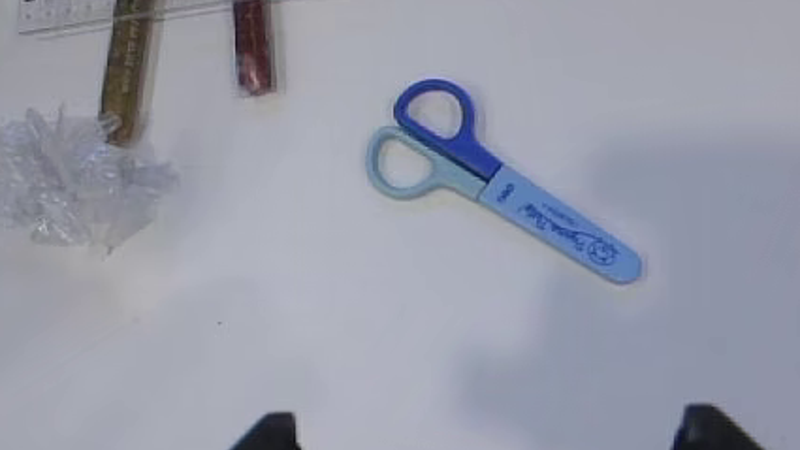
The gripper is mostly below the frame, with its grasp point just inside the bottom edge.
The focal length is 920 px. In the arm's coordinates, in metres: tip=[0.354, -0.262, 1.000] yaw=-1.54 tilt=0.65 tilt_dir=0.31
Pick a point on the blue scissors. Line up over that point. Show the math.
Blue scissors: at (505, 183)
Going straight down, the gripper lands at: (594, 425)
Gap right in the image ≈ -0.032 m
Gap up in the image ≈ 0.093 m
Image right, in the arm's axes = (cos(yaw), sin(yaw)) = (cos(-1.54), sin(-1.54)) = (0.031, -1.000)
Image up, in the arm's axes = (-sin(yaw), cos(yaw)) = (1.000, 0.031)
Move = gap right × image right + gap up × image up = -0.032 × (0.031, -1.000) + 0.093 × (1.000, 0.031) = (0.092, 0.035) m
Goal = tip + move = (0.354, -0.262) + (0.092, 0.035) = (0.446, -0.227) m
Distance to move = √(0.092² + 0.035²) = 0.098 m
Lined up before the move (within 0.02 m)? 0.098 ≥ 0.02, so no
